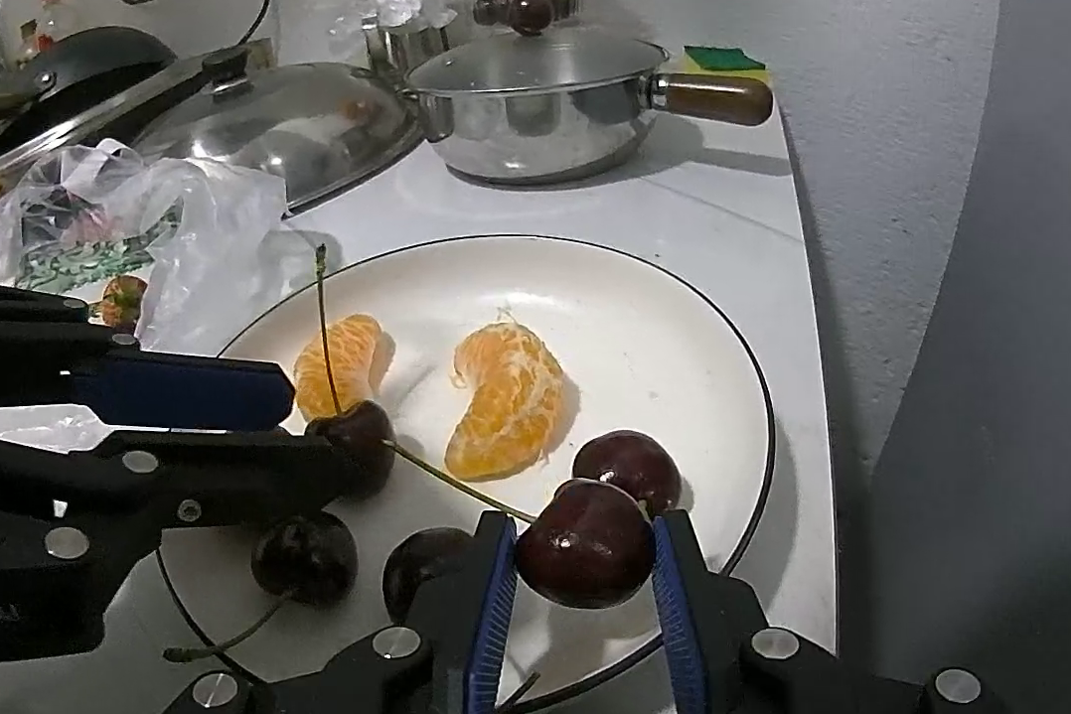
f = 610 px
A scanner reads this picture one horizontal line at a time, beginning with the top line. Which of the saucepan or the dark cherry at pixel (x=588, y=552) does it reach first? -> The saucepan.
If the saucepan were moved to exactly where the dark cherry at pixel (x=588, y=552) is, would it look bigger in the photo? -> Yes.
